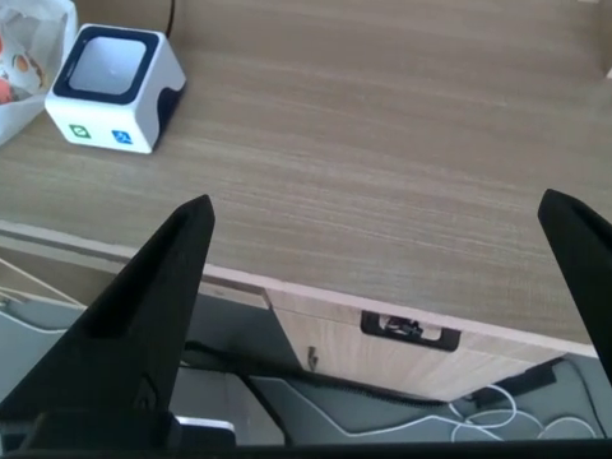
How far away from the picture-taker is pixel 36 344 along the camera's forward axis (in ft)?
3.64

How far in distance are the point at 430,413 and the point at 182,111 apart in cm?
89.7

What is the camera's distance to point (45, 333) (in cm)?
112.0

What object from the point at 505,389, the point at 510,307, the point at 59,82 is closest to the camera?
the point at 510,307

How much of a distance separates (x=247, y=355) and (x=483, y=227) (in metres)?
0.79

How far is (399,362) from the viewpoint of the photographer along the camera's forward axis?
25.44 inches

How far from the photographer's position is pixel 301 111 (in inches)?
18.83

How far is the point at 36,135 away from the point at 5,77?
62 millimetres

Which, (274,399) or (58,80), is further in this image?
(274,399)

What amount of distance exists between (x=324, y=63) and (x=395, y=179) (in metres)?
0.19

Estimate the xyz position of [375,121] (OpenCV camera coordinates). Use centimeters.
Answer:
(8.0, -12.3, 46.9)

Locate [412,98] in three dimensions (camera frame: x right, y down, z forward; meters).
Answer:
(0.127, -0.155, 0.483)

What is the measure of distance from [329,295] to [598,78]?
1.439 feet

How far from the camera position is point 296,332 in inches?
24.18

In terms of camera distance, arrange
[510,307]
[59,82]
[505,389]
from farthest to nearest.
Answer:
[505,389], [59,82], [510,307]

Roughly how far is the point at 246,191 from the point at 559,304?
0.32m

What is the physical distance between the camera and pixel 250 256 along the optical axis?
0.40 metres

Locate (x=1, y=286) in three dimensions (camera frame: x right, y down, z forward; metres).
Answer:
(-0.763, 0.144, 1.115)

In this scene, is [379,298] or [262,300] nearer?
[379,298]

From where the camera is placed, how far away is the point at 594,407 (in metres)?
0.96

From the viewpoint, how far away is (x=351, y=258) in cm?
39.3

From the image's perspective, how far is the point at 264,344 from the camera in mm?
1062

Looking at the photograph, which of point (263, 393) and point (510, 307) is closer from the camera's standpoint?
point (510, 307)
